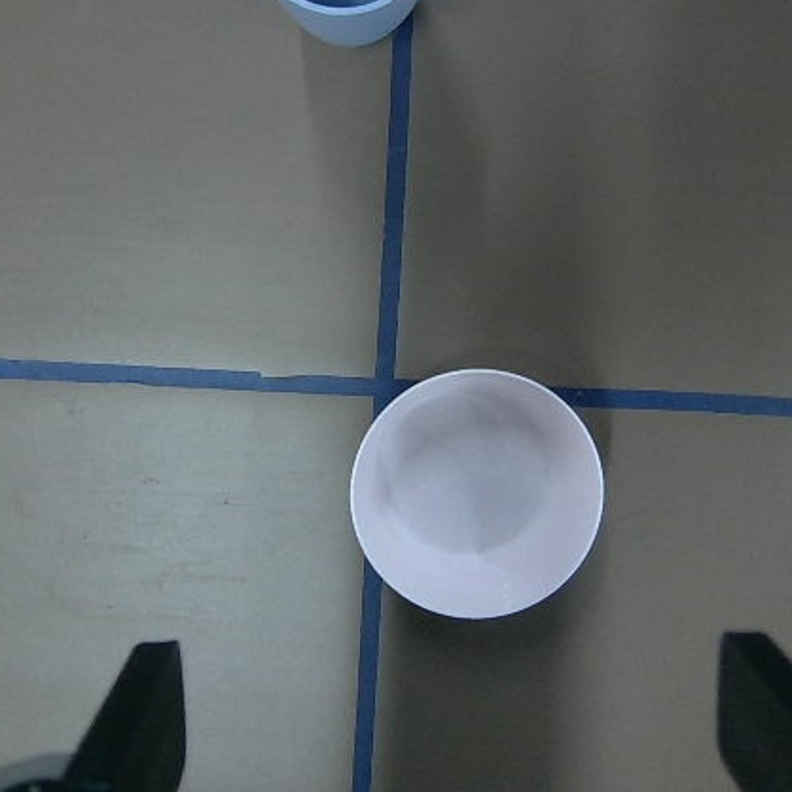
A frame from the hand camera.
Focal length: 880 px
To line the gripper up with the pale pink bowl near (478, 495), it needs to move 3.8 cm right.
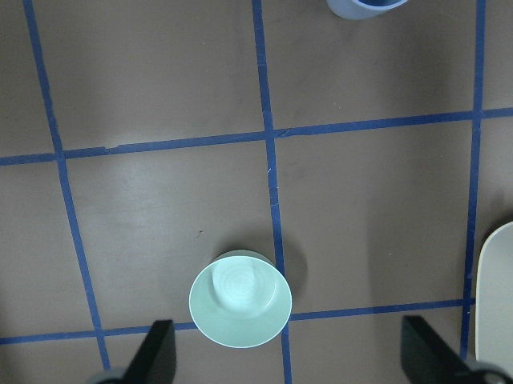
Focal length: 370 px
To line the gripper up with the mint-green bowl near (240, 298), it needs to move 3.5 cm left.
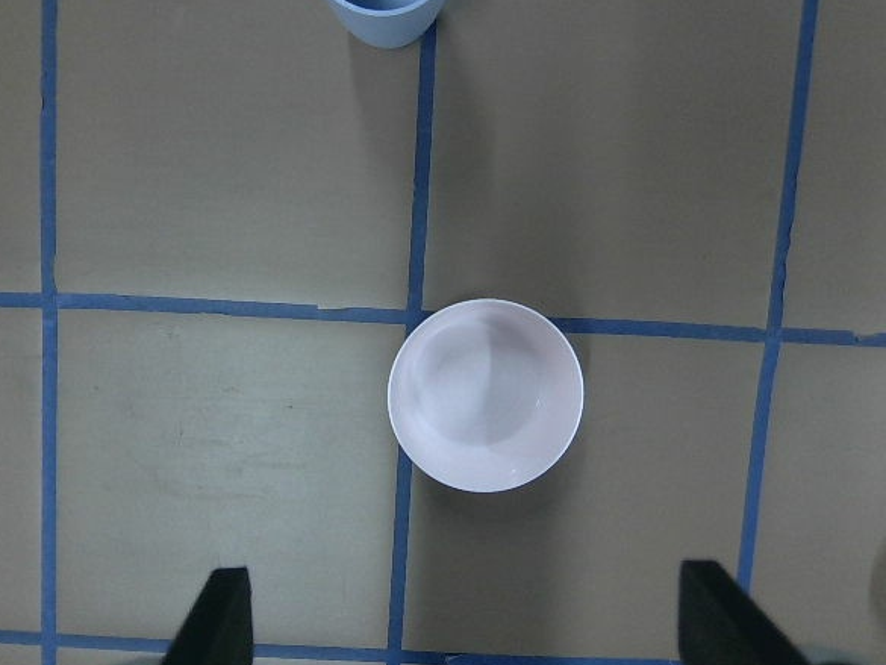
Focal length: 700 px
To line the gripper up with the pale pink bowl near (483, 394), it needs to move 3.7 cm right.
